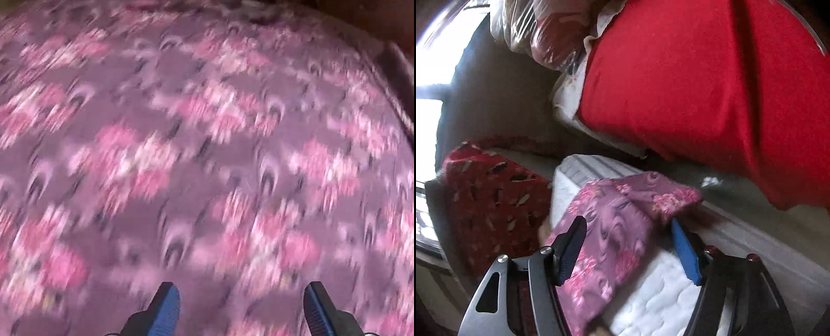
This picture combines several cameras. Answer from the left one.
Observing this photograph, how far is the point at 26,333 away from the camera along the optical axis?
10.8cm

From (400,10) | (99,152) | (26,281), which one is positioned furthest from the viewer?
(400,10)

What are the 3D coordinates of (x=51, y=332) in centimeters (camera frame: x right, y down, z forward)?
(-8.9, 8.3, 11.2)

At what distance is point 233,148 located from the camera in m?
0.193

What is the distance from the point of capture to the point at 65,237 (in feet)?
0.460

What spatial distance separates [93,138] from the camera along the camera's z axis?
17.4 cm

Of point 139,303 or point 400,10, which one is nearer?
point 139,303

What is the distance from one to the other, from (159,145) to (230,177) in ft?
0.171

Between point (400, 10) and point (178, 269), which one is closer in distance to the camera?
point (178, 269)

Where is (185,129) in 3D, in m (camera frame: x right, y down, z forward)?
(-0.015, -0.028, 0.195)

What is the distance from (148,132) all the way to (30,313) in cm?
13.8

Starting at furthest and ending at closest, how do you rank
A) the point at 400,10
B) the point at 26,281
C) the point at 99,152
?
the point at 400,10 > the point at 99,152 > the point at 26,281

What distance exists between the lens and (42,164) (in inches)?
6.18

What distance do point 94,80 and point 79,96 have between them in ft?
0.070

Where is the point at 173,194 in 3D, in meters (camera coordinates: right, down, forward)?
(-0.021, 0.016, 0.167)

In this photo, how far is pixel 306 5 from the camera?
0.389 m

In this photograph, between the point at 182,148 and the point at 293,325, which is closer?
the point at 293,325

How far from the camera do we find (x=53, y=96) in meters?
0.185

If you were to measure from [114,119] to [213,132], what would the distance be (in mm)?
72

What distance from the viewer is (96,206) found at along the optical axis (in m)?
0.153

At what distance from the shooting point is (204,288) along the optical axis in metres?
0.141

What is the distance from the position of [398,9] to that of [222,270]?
0.530 metres

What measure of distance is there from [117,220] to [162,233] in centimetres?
2.8
